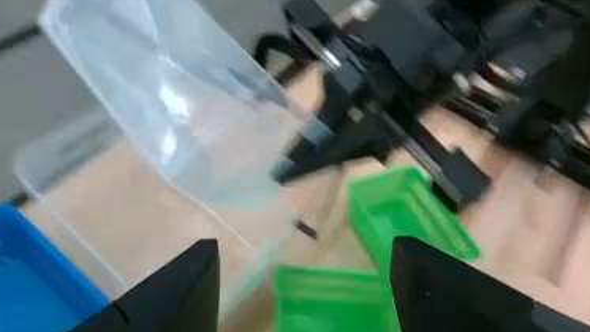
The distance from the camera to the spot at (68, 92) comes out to 188.9 centimeters.
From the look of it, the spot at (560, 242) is 75.5 centimeters from the camera.
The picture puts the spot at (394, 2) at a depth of 29.6 centimeters.
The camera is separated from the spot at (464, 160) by 30.7 centimeters.
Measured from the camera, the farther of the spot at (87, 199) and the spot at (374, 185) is the spot at (374, 185).
